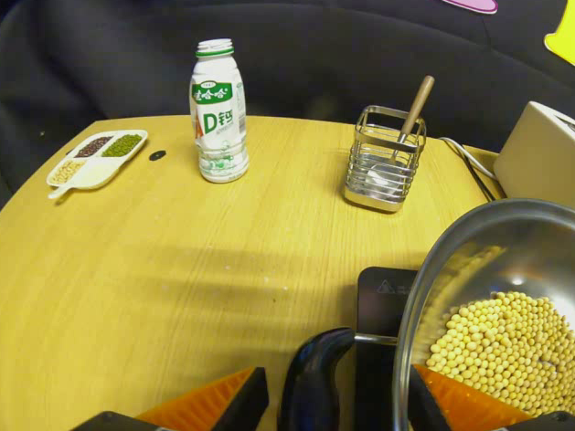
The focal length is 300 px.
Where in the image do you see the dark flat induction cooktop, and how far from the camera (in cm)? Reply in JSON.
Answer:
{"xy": [385, 298], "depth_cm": 18.9}

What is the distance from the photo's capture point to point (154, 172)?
0.40m

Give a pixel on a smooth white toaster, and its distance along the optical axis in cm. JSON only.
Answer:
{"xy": [568, 164], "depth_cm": 21.4}

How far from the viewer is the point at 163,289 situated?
254 mm

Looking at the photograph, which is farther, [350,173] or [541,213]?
[350,173]

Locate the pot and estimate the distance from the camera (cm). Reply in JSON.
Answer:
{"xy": [557, 272], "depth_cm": 16.5}

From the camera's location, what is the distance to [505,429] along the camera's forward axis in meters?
0.05

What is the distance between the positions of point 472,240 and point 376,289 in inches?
3.09

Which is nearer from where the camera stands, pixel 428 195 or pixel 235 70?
pixel 235 70

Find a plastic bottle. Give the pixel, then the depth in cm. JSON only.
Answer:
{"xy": [219, 113], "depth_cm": 30.2}

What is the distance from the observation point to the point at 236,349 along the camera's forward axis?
21.1 cm

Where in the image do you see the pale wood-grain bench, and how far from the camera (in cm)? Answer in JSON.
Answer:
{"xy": [136, 289], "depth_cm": 25.4}

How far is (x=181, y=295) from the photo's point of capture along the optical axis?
0.25 m

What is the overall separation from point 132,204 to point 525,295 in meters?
0.45

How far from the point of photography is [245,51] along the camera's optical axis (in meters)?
0.51

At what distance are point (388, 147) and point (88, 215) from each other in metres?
0.39

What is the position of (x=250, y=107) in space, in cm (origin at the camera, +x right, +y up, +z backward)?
(-8.6, 26.4, -59.1)

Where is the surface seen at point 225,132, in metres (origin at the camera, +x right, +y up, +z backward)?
(-0.074, 0.109, -0.324)

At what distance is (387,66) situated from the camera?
1.578ft

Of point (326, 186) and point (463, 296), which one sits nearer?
point (463, 296)

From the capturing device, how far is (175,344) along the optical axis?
0.694 feet

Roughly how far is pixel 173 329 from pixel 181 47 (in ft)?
1.93

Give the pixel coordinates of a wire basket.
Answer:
[383, 158]
